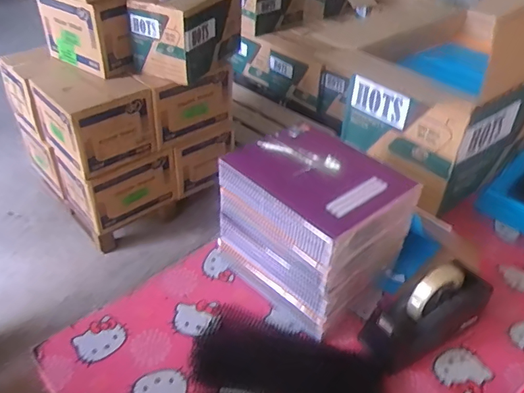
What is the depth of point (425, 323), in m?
0.692
